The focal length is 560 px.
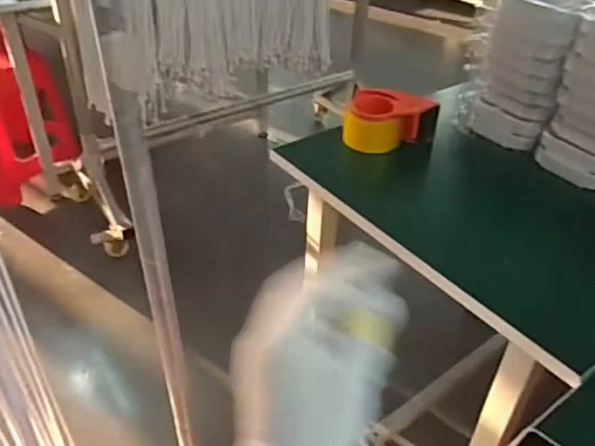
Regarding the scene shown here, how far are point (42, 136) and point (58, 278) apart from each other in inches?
22.80

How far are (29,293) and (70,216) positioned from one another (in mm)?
516

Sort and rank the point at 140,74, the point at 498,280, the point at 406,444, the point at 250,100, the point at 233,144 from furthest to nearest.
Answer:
the point at 233,144, the point at 250,100, the point at 140,74, the point at 406,444, the point at 498,280

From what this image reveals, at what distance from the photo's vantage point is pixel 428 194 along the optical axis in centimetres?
103.3

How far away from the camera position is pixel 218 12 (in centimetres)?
171.9

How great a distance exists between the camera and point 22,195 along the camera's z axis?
2054mm

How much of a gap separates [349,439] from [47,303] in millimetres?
1628

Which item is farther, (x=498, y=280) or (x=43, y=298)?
(x=43, y=298)

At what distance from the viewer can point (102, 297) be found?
69.22 inches

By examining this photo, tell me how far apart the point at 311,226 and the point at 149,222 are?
0.504m

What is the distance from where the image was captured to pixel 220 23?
1.739 m

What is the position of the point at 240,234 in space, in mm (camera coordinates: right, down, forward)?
(-276, 57, 2687)

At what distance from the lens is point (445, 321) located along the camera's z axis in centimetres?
143.6

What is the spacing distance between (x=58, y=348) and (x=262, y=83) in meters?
1.285

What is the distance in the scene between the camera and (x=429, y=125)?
3.304ft

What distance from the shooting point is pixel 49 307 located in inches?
66.88

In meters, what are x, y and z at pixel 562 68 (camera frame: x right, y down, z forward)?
(0.412, -0.241, 0.864)

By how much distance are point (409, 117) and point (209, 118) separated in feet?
3.966

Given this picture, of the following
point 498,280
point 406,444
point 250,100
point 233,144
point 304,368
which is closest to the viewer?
point 304,368

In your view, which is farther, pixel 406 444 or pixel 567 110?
pixel 406 444

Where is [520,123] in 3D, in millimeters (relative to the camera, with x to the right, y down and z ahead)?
(395, -177, 985)

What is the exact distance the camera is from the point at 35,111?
193.3 centimetres

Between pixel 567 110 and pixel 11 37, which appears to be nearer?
pixel 567 110
